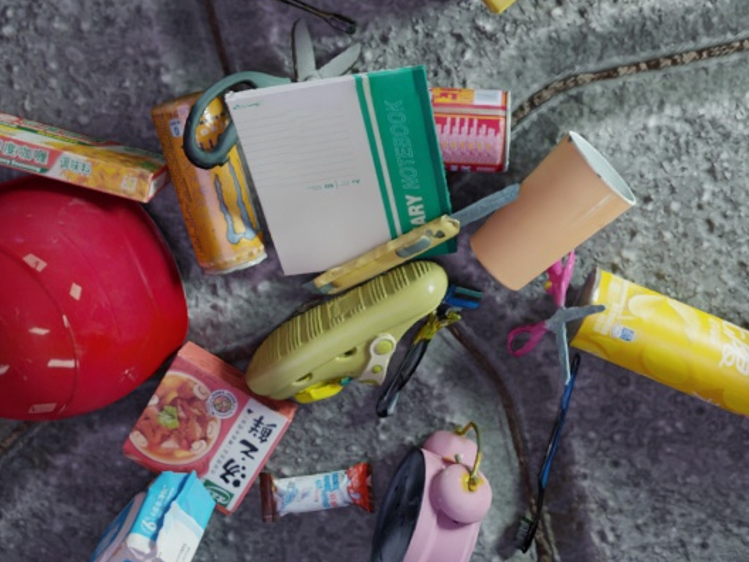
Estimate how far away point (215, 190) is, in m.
1.039
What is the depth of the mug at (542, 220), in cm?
105.4
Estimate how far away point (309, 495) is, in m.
1.132
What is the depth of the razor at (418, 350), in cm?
111.2
